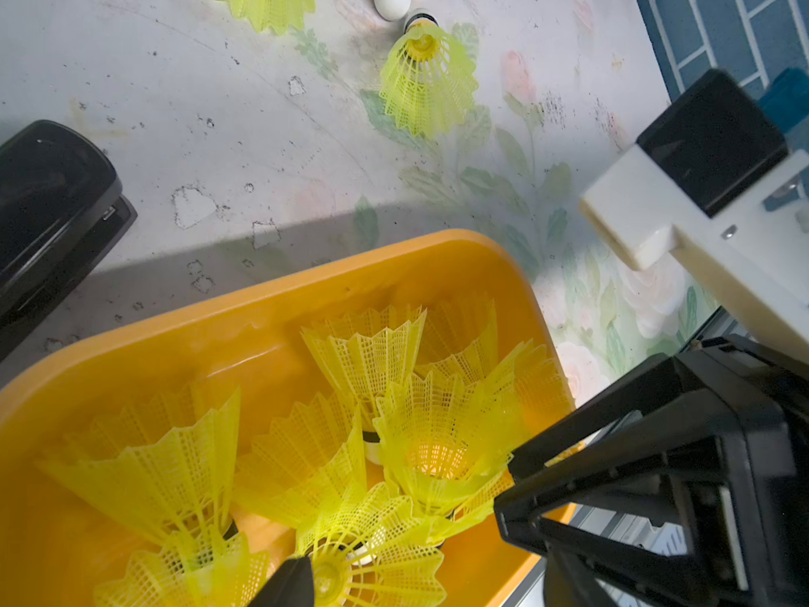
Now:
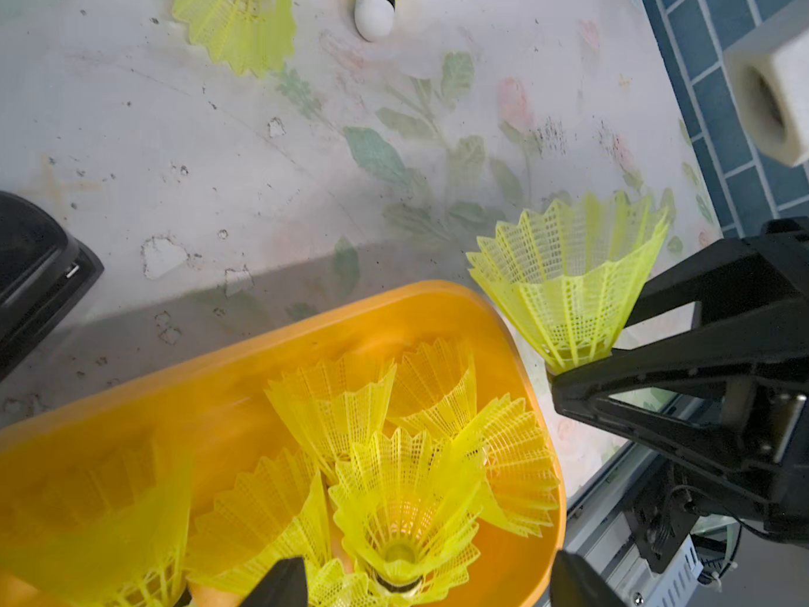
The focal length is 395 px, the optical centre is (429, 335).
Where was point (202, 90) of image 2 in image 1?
[224, 45]
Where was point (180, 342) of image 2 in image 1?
[213, 291]
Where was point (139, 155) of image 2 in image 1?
[166, 105]
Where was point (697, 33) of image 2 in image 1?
[683, 18]
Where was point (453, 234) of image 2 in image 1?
[464, 199]
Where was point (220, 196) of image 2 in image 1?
[246, 150]
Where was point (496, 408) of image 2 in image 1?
[520, 354]
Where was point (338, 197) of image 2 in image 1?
[356, 158]
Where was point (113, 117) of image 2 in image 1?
[139, 66]
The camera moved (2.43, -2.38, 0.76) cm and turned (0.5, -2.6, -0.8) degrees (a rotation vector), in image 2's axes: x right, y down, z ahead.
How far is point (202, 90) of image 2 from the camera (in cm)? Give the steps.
In image 1: (224, 45)
Lens distortion: small, but non-square pixels can throw off triangulation
Depth by eye ≈ 22.0 cm
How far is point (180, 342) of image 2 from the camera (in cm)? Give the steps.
In image 1: (213, 291)
Lens distortion: small
Without the rotation = (213, 291) rotated by (-0.5, 2.6, 0.8) degrees = (237, 293)
Parallax in x = 237 - 180 = 57 px
Pixels from centre = 237 - 429 = -192 px
Depth = (focal length × move right - pixels from centre × move ahead) / parallax = (395 × 2.43 - (-192) × 0.76) / 57 = (959.85 - (-145.92)) / 57 = 1105.77 / 57 = 19.4 cm
